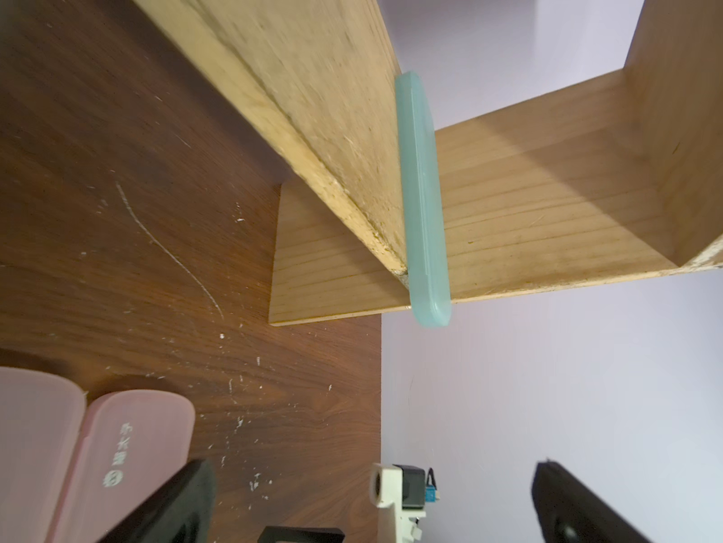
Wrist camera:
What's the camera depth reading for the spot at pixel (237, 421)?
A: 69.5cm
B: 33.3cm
B: 33.3cm
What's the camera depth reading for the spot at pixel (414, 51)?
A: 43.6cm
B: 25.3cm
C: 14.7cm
A: 43.6cm
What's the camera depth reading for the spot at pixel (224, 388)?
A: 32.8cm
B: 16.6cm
A: 32.8cm
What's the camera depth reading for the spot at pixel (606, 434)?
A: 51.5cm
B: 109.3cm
A: 51.5cm
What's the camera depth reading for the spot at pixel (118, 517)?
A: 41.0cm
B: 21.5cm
B: 21.5cm
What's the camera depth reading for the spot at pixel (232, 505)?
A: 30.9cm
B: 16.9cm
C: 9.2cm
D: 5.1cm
A: 30.9cm
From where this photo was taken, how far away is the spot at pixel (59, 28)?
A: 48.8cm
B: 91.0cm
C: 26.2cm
C: 26.2cm
